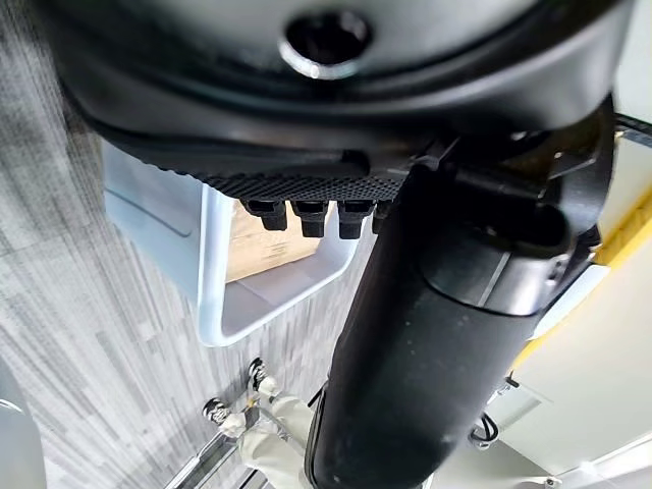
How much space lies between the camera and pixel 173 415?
3.808 feet

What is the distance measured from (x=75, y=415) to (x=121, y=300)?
1.181 ft

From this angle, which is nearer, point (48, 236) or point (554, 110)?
point (554, 110)

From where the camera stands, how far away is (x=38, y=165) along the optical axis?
556 mm

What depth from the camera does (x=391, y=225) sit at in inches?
2.45

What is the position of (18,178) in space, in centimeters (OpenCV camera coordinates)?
(-58.0, -14.0, 54.3)

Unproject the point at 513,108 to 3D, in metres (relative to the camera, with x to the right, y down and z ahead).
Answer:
(0.027, -0.023, 0.048)

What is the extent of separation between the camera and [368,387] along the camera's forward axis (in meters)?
0.071

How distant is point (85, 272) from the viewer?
27.85 inches

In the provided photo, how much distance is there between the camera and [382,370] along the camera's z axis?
68 millimetres

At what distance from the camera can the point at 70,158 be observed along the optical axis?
0.591 m

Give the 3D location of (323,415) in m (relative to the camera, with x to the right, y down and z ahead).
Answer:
(-0.005, 0.045, 0.089)

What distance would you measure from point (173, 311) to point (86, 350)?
0.749 feet

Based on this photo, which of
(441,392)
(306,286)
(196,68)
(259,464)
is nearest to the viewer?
(196,68)

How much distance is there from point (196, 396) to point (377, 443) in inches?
54.34

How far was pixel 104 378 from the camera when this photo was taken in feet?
2.828

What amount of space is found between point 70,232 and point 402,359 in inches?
32.78

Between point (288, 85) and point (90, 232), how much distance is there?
838mm

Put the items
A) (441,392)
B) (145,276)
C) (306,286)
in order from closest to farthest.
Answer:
(441,392) < (306,286) < (145,276)

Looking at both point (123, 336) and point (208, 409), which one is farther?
point (208, 409)

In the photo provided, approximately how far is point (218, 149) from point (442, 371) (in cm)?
6.2

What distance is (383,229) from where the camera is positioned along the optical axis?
6.5 cm

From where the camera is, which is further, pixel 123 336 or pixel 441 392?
pixel 123 336
